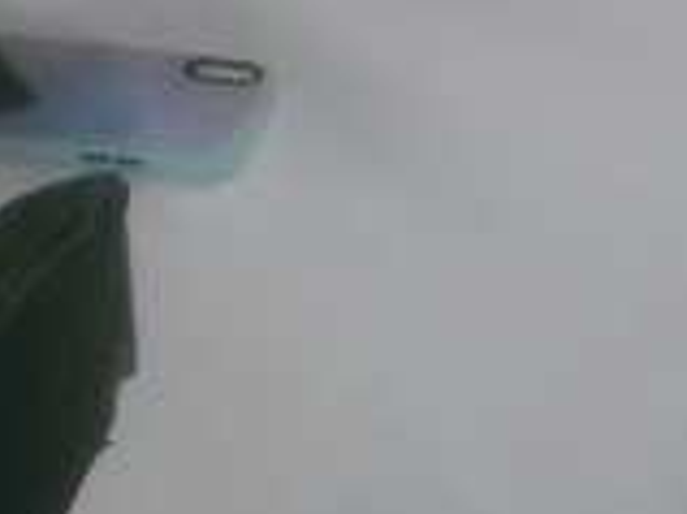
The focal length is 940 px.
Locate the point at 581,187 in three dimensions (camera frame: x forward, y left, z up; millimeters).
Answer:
(332, -85, 25)

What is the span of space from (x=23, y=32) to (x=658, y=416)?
318mm

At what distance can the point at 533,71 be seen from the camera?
0.40 m

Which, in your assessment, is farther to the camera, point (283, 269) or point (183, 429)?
point (283, 269)

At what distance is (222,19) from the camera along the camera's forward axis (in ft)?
1.41

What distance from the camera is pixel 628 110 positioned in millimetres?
371

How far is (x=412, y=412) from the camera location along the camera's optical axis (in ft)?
0.84

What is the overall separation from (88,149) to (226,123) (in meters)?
0.05

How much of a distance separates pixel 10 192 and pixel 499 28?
0.738ft

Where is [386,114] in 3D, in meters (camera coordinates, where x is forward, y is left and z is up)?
(0.369, -0.018, 0.057)

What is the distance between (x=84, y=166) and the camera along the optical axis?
34.6cm

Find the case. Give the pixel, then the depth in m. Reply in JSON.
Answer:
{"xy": [88, 110], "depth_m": 0.370}

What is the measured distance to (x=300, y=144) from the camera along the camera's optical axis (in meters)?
0.35

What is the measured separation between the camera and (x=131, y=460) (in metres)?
0.24

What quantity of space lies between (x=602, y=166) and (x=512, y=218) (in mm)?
49

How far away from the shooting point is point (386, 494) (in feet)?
0.78

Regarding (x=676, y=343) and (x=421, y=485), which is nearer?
(x=421, y=485)

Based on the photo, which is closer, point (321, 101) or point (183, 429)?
point (183, 429)
